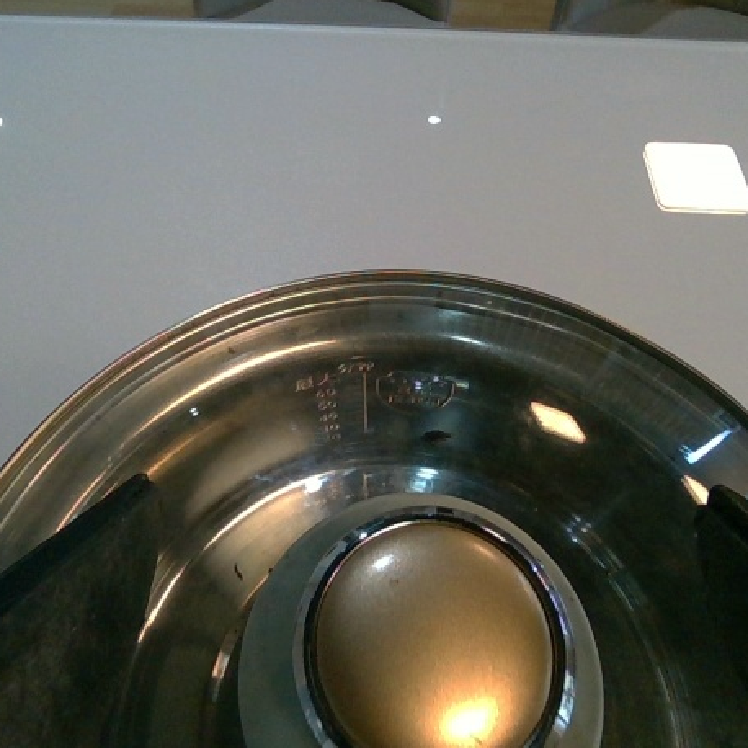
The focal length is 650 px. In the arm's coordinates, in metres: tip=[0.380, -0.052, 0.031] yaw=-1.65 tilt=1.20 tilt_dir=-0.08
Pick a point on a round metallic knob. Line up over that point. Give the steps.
Round metallic knob: at (433, 644)
Where the gripper would land: (414, 535)
Gap right in the picture: about 0.002 m
Gap up in the picture: about -0.018 m
Picture right, in the arm's axes = (cos(yaw), sin(yaw)) = (cos(-1.65), sin(-1.65)) = (-0.079, -0.997)
Picture up, in the arm's axes = (-sin(yaw), cos(yaw)) = (0.997, -0.079)
Move = gap right * picture right + gap up * picture up = 0.002 * (-0.079, -0.997) + (-0.018) * (0.997, -0.079) = (-0.018, -0.001) m
New position = tip + move = (0.380, -0.052) + (-0.018, -0.001) = (0.362, -0.053) m
Distance to move = sqrt((-0.018)^2 + (-0.001)^2) = 0.018 m
Lined up to begin with (within 0.02 m)? 0.018 < 0.02, so yes
